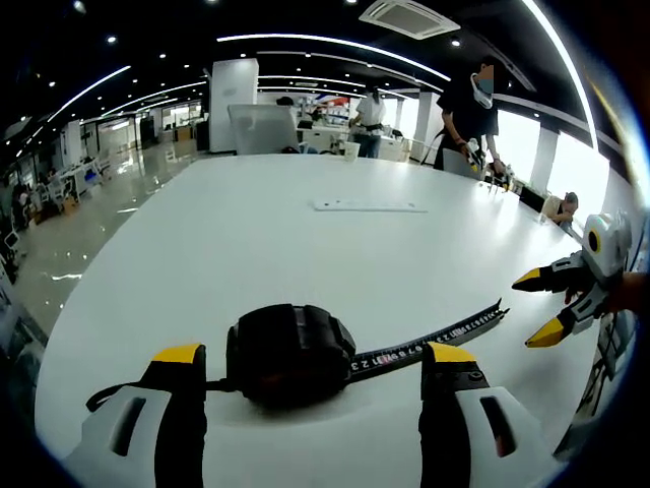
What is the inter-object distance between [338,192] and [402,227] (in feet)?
0.682

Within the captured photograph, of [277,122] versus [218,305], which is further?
[277,122]

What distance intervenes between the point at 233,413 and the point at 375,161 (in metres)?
1.122

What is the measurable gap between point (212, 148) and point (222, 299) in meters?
5.467

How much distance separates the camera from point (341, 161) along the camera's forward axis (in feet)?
3.028

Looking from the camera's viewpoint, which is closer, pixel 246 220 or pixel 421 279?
pixel 421 279

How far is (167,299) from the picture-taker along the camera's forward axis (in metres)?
0.221

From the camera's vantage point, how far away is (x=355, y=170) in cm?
79.7

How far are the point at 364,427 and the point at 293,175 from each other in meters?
0.672

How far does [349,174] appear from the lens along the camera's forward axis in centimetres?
73.8

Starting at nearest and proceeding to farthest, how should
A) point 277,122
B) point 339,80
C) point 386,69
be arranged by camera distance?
point 277,122, point 386,69, point 339,80

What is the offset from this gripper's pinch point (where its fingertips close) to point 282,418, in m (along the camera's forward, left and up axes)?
(0.019, 0.035, -0.086)

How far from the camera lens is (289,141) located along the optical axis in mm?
1134

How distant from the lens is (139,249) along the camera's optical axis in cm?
29.6

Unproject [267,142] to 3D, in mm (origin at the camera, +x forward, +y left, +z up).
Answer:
(1057, 288, 566)

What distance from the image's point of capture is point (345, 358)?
11.9 centimetres

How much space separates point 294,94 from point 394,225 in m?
6.462

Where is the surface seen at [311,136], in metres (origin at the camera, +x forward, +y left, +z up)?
(3.002, 0.136, 1.683)

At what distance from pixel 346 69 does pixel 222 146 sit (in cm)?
397.5

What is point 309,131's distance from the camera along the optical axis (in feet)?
9.710

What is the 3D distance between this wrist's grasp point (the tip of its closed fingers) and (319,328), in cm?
1.1

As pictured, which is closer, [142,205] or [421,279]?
[421,279]

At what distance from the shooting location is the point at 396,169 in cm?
92.9

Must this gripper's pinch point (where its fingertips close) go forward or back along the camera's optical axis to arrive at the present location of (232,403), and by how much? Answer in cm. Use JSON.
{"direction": "forward", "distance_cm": 2.3}

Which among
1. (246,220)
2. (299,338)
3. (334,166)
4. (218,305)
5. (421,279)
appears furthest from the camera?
(334,166)

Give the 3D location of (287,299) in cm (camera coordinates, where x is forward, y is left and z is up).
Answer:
(24.8, 3.8, -6.4)

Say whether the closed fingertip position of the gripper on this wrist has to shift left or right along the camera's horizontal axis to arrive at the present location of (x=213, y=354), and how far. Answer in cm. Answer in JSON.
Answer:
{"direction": "left", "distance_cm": 11.0}
